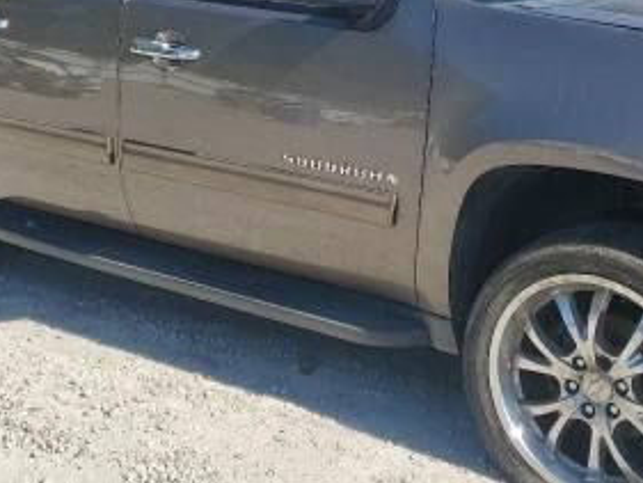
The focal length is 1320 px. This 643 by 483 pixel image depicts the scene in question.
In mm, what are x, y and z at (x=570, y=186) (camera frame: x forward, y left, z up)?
(3748, -718, 157)

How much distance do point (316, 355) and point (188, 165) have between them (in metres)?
0.90

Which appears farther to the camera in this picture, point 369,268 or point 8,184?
point 8,184

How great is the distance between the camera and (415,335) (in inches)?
155

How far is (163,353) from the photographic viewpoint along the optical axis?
4.89 meters

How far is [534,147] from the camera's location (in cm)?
348

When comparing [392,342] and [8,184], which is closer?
[392,342]

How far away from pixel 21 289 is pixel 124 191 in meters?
1.23

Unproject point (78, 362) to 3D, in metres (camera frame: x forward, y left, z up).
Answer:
(4.83, 0.86, -0.43)

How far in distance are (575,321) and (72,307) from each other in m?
2.50

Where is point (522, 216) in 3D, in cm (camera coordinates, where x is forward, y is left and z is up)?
(388, -60, 7)

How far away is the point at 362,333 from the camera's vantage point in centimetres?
393

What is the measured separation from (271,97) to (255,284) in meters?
0.67

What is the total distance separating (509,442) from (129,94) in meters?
1.76

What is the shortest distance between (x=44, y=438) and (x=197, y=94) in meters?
1.17

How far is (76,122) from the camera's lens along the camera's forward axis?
472 centimetres

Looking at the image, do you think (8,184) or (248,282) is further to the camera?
(8,184)

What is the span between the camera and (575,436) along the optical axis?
379 cm

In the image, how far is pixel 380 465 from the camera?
3.97 metres

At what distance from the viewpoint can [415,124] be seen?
147 inches

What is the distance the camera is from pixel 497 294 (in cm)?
366
